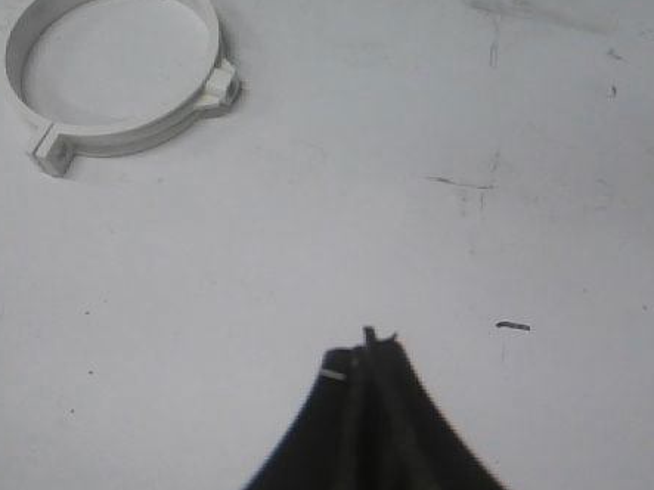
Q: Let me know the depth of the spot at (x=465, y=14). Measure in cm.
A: 42.1 centimeters
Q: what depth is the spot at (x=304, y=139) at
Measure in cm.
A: 39.0 centimeters
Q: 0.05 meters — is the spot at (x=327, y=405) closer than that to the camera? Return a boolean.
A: False
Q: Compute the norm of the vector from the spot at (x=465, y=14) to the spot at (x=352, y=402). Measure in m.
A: 0.371 meters
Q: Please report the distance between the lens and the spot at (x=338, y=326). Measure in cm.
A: 34.5 centimeters
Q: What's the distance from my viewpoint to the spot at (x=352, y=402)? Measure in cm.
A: 9.4 centimeters
